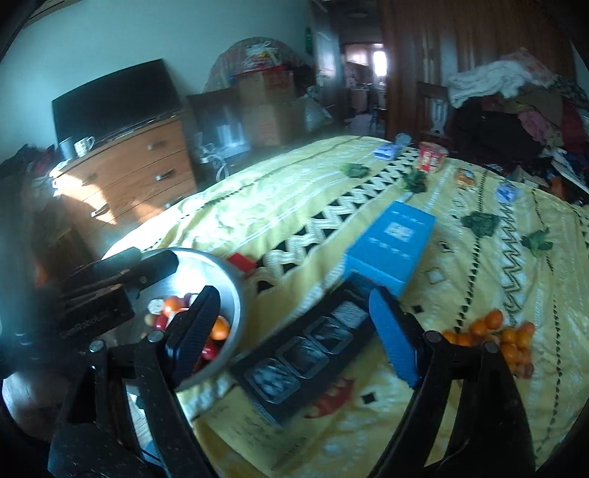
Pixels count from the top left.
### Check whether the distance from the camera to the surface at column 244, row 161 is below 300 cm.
Yes

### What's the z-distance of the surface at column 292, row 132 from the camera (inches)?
65.4 in

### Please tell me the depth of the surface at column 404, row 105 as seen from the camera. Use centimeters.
153.6 cm

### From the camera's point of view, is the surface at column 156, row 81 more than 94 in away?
No

